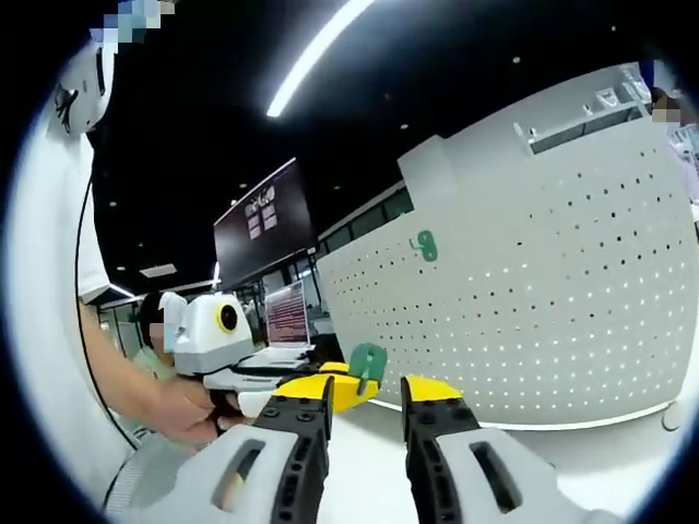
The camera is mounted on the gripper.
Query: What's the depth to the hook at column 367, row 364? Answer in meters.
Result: 0.151 meters
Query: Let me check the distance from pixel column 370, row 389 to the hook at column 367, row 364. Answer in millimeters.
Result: 18 millimeters
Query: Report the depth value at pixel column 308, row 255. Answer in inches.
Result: 28.1 inches
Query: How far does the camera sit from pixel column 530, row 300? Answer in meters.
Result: 0.223 meters
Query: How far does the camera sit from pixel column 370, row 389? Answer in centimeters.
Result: 14.3 centimeters
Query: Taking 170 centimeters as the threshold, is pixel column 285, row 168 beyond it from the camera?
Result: No
